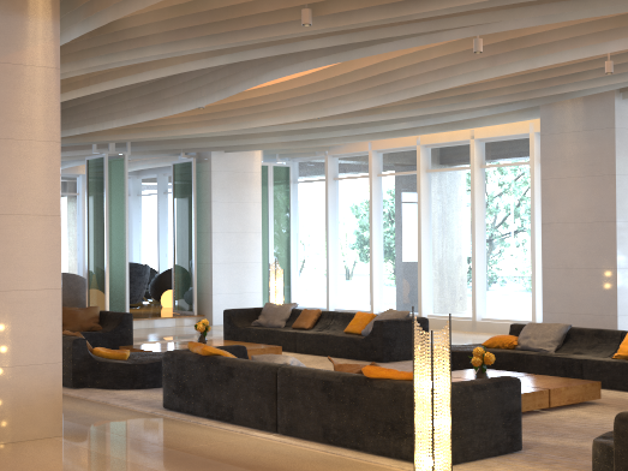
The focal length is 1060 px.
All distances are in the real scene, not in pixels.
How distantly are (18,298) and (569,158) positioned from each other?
28.0 ft

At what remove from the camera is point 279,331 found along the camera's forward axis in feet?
52.4

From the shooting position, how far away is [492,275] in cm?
1926

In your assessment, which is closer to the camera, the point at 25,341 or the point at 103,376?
the point at 25,341

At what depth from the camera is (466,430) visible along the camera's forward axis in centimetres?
767

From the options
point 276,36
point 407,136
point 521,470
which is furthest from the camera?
point 407,136

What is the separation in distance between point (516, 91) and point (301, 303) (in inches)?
415

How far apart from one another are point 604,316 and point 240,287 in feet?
30.9

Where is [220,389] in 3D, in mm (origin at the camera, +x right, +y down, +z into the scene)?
(-842, 1388, 9582)

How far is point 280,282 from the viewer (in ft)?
59.4

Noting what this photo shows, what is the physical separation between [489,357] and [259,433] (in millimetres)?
2587

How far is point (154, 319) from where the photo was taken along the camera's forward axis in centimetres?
2098

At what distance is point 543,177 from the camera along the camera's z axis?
15.0m

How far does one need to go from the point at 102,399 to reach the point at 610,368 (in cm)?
540

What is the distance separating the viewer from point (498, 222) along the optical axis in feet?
62.8

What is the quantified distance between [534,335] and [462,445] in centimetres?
529

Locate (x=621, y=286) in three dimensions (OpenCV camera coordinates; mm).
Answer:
(4088, 679, 14156)

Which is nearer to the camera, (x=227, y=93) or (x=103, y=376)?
(x=103, y=376)

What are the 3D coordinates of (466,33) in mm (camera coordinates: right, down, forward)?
(1405, -1864, 9804)

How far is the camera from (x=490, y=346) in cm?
1292

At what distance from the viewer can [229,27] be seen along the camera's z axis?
9.82 metres

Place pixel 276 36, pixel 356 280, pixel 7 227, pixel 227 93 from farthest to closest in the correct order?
pixel 356 280, pixel 227 93, pixel 276 36, pixel 7 227

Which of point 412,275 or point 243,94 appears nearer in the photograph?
point 243,94
